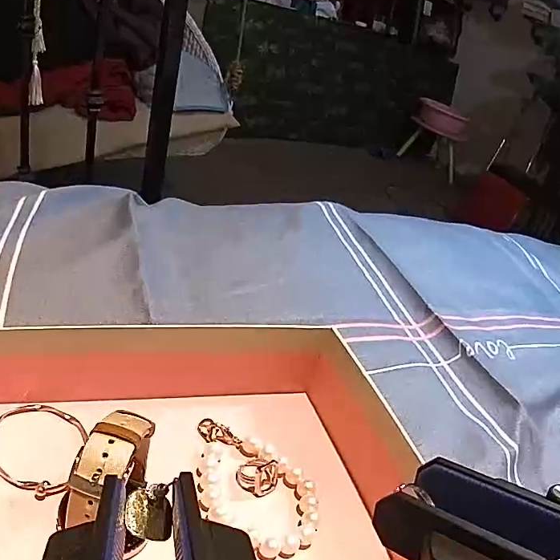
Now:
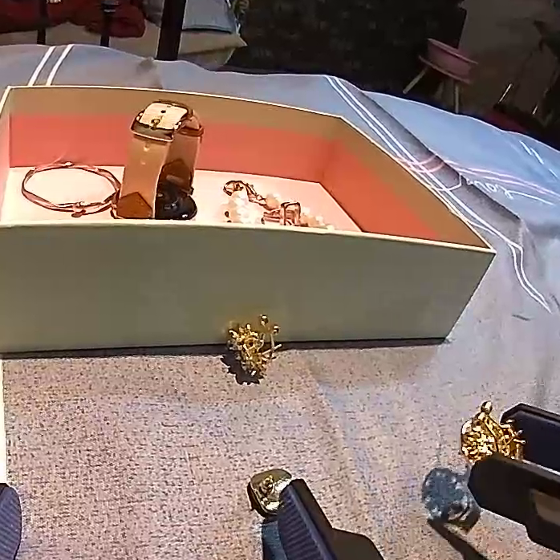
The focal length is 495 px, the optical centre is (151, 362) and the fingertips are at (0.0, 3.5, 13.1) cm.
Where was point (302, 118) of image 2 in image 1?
[283, 336]
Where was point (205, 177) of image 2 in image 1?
[178, 410]
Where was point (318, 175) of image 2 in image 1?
[302, 385]
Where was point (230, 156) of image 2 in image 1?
[206, 381]
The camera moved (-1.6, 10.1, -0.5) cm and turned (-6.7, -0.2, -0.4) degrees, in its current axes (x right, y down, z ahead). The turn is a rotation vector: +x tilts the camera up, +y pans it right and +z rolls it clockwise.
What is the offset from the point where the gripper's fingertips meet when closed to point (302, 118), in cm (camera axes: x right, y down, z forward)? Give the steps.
Same point in image 1: (283, 336)
Lens distortion: too large to triangulate
Estimated depth ≈ 25.7 cm
Right of the camera ≈ 9.0 cm
Down from the camera ≈ -14.4 cm
Offset = (right, down, depth) - fingertips = (9.0, -14.4, 25.7) - (0.0, 3.5, 13.1) = (9.0, -17.9, 12.6) cm
Would closing now pinch that exact spot? no
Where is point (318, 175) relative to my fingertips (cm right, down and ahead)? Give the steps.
Same point in image 1: (302, 385)
Lens distortion: too large to triangulate
Estimated depth ≈ 28.6 cm
Right of the camera ≈ 10.6 cm
Down from the camera ≈ -11.9 cm
Offset = (right, down, depth) - fingertips = (10.6, -11.9, 28.6) - (0.0, 3.5, 13.1) = (10.6, -15.4, 15.5) cm
Would closing now pinch that exact spot? no
